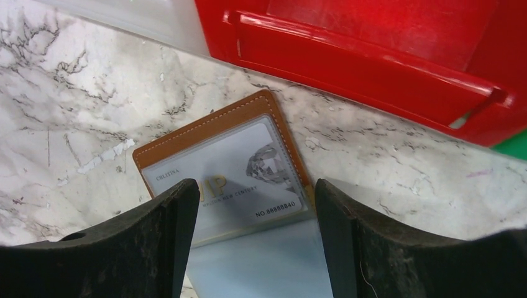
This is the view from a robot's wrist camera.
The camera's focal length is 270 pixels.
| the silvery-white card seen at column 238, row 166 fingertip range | 1.6 cm. |
